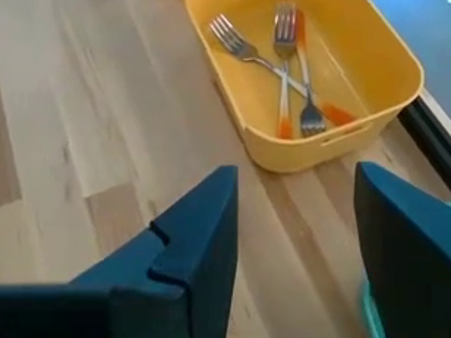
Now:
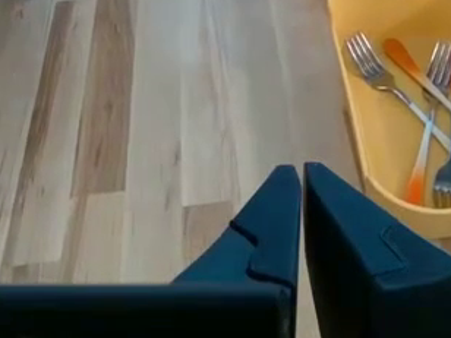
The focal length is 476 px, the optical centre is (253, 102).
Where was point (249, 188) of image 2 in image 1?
[144, 166]
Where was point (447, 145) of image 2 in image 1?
[303, 91]
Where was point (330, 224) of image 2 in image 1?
on the gripper
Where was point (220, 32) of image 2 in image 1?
[80, 31]
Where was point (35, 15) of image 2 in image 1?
out of view
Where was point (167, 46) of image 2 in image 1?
[29, 52]
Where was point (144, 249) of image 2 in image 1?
[56, 246]
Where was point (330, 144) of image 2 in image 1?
[206, 112]
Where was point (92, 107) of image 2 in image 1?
out of view
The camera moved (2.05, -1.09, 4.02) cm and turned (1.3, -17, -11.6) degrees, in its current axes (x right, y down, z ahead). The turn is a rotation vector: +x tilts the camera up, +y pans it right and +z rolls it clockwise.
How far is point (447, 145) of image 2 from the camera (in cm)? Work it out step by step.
Same point in image 1: (303, 91)
Lens distortion: small
Without the rotation = (303, 91) rotated by (-1.3, 17, 11.6) degrees = (454, 128)
Disparity in y = 128 - 145 = -17 px
Pixels from centre = 128 - 102 = 26 px
Depth = (focal length · move down - pixels from centre · move ahead) / disparity = (476 · (-1.09) - 26 · 4.02) / (-17) = (-518.84 - 104.52) / (-17) = -623.36 / (-17) = 36.7 cm
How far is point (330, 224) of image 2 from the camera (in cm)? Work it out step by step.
Same point in image 1: it moves with the camera, so can't triangulate
Depth ≈ 7.5 cm
